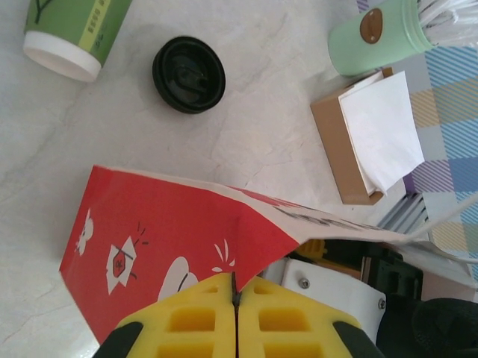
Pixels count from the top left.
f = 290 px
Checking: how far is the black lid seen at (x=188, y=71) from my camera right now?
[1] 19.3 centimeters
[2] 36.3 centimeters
[2]
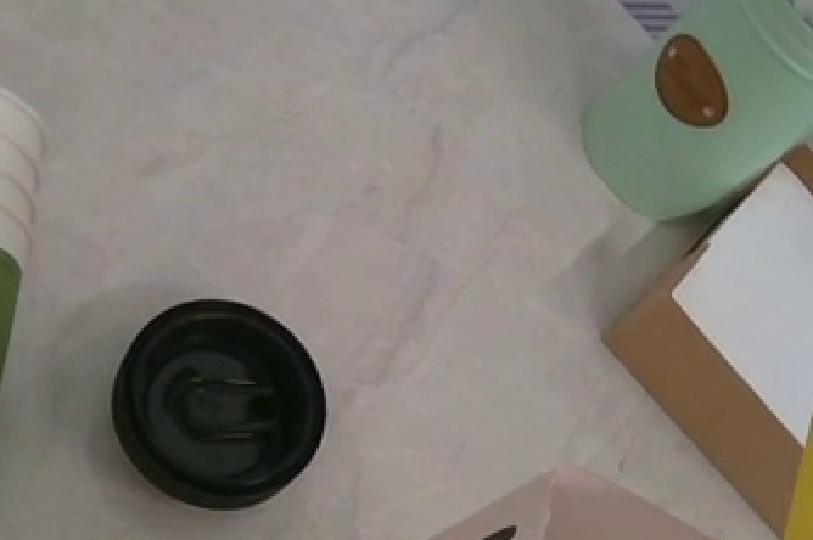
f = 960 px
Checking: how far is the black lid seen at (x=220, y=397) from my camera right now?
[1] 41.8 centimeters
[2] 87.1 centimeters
[1]
